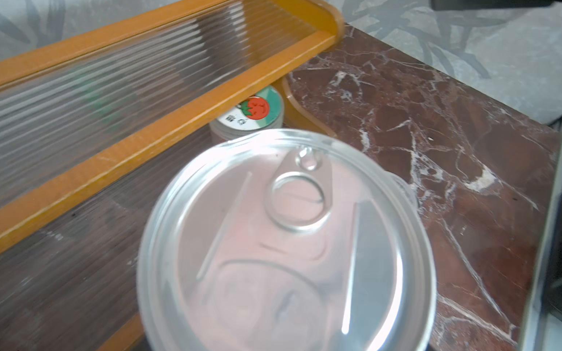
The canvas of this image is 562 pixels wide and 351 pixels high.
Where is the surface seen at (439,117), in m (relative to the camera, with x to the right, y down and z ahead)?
(0.288, -0.100, 0.441)

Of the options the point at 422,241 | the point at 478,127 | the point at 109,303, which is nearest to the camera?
the point at 422,241

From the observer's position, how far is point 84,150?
0.515ft

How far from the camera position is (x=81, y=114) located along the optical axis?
17.4 cm

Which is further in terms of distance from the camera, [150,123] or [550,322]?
[550,322]

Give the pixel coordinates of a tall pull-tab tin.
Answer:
[284, 258]

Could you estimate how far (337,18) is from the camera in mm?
242

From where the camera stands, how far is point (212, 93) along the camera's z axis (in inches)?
7.43

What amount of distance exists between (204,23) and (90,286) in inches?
10.98

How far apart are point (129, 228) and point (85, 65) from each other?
0.551ft

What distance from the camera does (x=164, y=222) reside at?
0.069 meters

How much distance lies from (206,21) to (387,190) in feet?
0.840

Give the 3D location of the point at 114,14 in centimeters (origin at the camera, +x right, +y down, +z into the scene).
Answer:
(-31.3, -28.4, 45.7)

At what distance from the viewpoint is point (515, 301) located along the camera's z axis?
28.3 centimetres

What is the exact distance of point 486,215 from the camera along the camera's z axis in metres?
0.341

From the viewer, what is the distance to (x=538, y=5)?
0.139 metres

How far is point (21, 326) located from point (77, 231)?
89 millimetres

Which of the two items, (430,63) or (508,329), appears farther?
(430,63)
